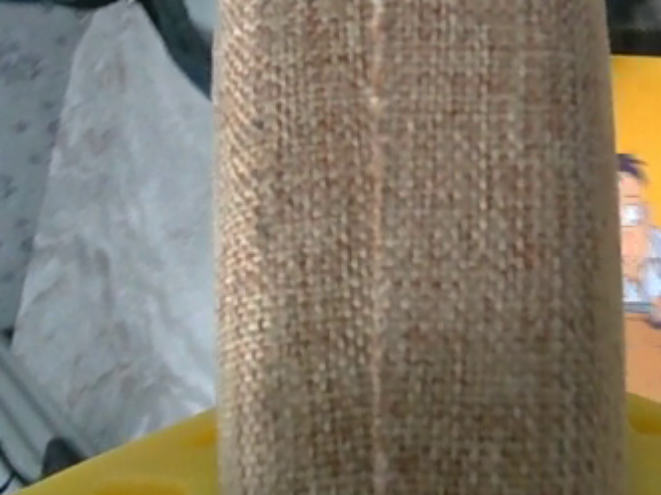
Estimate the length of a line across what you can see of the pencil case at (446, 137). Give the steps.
True size ≈ 3.1 cm
Edge pixels: (218, 140), (610, 135)
Size in pixels = √((610 − 218)² + (140 − 135)²) = 392 px
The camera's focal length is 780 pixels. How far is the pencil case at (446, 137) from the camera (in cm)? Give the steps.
Depth = focal length × true size ÷ size in pixels = 780 × 3.1 ÷ 392 = 6.2 cm
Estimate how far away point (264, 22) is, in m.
0.060
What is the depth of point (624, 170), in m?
0.251
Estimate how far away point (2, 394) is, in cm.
67.4
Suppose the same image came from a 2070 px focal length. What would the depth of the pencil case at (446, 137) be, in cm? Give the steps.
Depth = focal length × true size ÷ size in pixels = 2070 × 3.1 ÷ 392 = 16.4 cm
